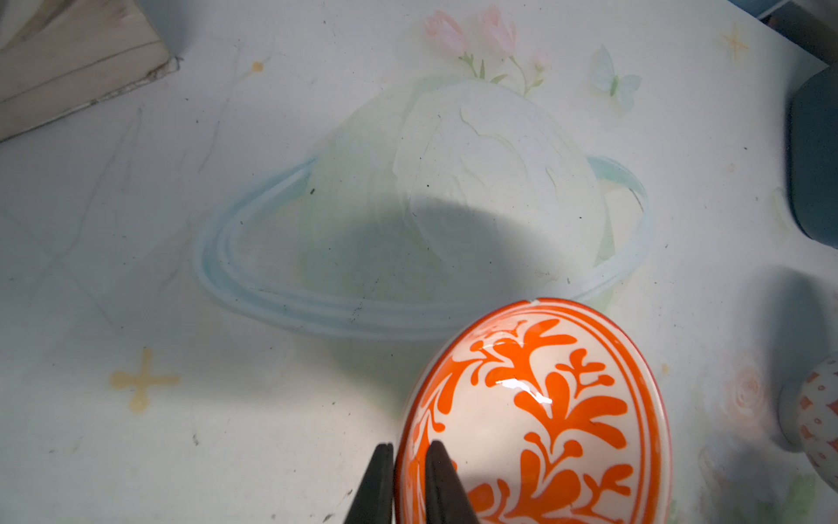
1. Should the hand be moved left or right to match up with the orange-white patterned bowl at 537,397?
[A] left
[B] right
B
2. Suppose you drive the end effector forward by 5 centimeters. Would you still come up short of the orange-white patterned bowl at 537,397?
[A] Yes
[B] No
B
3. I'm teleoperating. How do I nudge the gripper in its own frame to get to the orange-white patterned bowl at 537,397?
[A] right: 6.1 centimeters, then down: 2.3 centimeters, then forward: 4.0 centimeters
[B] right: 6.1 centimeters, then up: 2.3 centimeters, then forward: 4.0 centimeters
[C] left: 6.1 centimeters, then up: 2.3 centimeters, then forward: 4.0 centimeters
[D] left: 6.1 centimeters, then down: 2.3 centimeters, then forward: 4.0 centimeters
A
